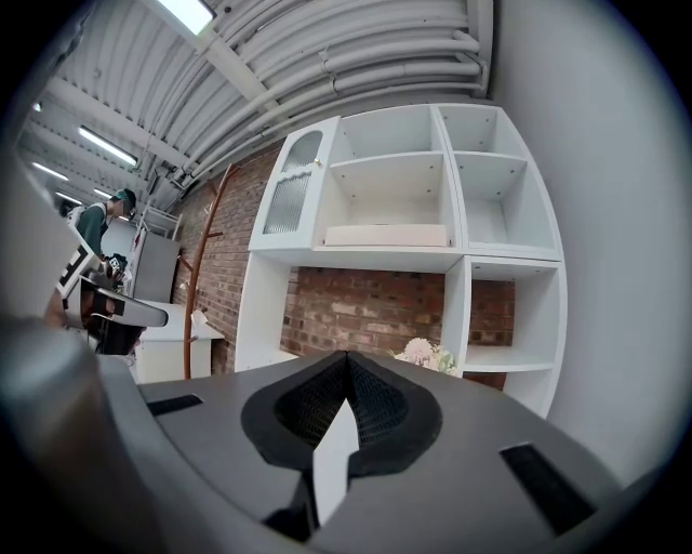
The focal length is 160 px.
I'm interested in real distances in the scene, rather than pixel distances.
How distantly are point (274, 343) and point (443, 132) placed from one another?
108.1 centimetres

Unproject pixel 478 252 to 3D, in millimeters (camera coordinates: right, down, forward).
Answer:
(299, -47, 313)

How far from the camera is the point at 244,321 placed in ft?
1.818

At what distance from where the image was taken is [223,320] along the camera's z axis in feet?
3.396

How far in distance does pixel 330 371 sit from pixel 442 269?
53.2 centimetres

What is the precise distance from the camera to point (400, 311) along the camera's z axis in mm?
641

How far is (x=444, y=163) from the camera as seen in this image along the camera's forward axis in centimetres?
38.6

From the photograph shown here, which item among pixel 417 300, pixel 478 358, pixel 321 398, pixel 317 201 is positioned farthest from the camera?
pixel 417 300

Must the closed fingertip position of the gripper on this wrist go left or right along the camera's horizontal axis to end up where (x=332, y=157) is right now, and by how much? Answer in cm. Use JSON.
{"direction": "left", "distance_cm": 4.8}

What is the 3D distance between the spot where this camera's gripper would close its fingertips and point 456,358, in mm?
340

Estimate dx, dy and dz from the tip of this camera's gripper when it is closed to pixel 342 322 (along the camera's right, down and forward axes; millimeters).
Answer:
(-16, 172, 612)

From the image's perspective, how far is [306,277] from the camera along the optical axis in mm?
831

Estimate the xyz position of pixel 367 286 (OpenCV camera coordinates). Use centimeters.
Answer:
(8.7, 5.7, 71.1)

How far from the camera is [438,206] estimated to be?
54.5 cm

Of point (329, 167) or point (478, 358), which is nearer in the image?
point (478, 358)

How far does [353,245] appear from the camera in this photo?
1.402 feet

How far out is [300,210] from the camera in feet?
1.678

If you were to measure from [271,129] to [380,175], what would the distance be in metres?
1.383

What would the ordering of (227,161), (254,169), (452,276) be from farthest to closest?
(227,161) → (254,169) → (452,276)

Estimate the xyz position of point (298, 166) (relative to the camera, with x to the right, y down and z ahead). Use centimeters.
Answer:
(-19.2, -42.7, 57.1)

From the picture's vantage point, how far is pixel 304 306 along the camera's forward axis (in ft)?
2.638

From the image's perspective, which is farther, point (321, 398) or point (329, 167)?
point (329, 167)

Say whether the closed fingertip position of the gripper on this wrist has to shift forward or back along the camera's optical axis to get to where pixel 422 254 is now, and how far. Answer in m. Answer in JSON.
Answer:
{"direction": "forward", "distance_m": 0.277}

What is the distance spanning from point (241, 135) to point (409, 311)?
203.7 centimetres

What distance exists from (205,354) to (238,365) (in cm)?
64.0

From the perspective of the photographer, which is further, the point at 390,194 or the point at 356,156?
the point at 356,156

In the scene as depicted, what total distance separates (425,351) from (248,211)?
4.794 ft
